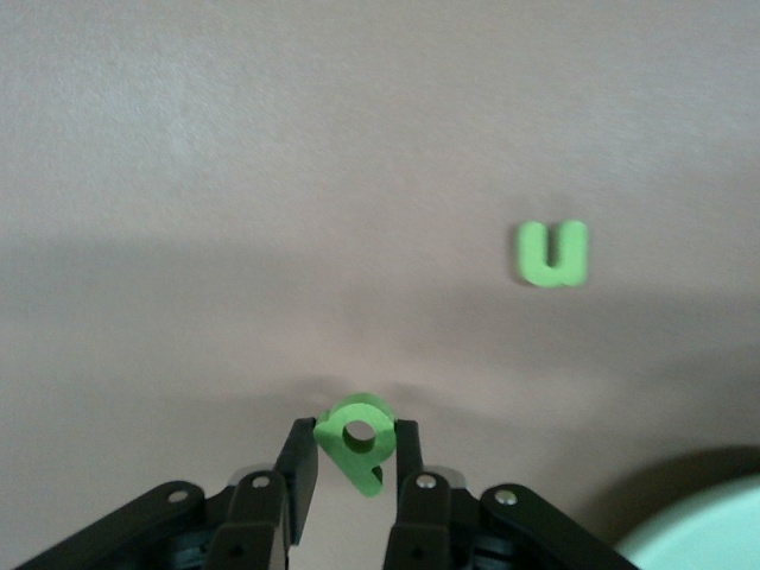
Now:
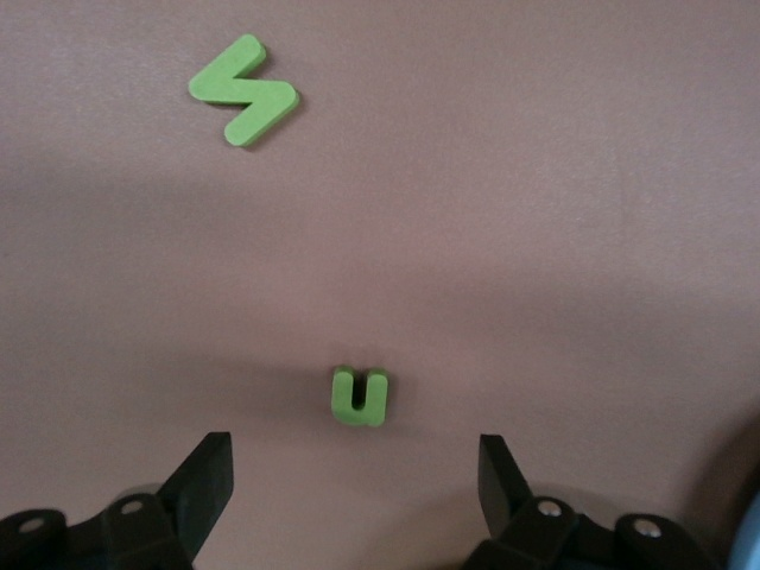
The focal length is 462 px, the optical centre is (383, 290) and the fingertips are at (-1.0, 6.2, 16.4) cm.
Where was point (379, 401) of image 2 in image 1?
[578, 253]
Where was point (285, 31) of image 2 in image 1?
out of view
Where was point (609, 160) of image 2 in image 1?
out of view
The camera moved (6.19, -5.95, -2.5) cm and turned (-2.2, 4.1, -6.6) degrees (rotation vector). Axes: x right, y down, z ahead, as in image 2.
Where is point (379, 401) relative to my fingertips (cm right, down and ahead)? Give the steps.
Same point in image 1: (578, 253)
Lens distortion: small
Without the rotation = (578, 253) rotated by (2.2, -4.1, 6.6) degrees = (545, 257)
Shift in x = 545 - 379 = 166 px
Pixels from centre = 545 - 383 = 162 px
Depth = (focal length * move right - pixels from centre * move ahead) / shift = (462 * 6.19 - 162 * (-2.5)) / 166 = (2859.78 - (-405)) / 166 = 3264.78 / 166 = 19.7 cm
Right of the camera = (x - centre x) * depth / focal length = (379 - 383) * 19.7 / 462 = -0.2 cm
Down from the camera = (y - centre y) * depth / focal length = (401 - 290) * 19.7 / 462 = 4.7 cm
From the fingertips = (right, down, depth) - fingertips = (-0.2, 4.7, 19.7) - (-1.0, 6.2, 16.4) = (0.8, -1.5, 3.3) cm
Between the fingers? no
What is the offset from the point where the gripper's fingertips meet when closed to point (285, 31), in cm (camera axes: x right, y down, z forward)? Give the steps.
Same point in image 1: out of view, so can't triangulate
Estimated depth ≈ 17.3 cm
Right of the camera = (x - centre x) * depth / focal length = (285 - 383) * 17.3 / 462 = -3.7 cm
Down from the camera = (y - centre y) * depth / focal length = (31 - 290) * 17.3 / 462 = -9.7 cm
From the fingertips = (right, down, depth) - fingertips = (-3.7, -9.7, 17.3) - (-1.0, 6.2, 16.4) = (-2.7, -15.9, 0.9) cm
Between the fingers? no
